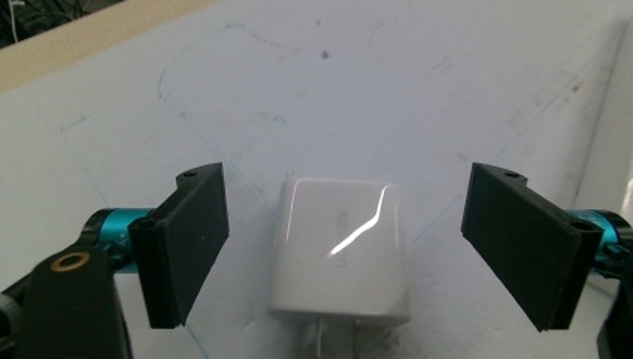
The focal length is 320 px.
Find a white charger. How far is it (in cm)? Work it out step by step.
Position in the image: (339, 268)
Edges: (273, 267), (405, 267)
Apparent size = 405 - 273 = 132 px
Physical size ≈ 4.4 cm
Distance from the camera = focal length · physical size / apparent size = 320 · 4.4 / 132 = 10.7 cm
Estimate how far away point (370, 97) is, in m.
0.18
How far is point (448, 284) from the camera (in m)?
0.13
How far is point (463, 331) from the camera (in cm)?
12.0
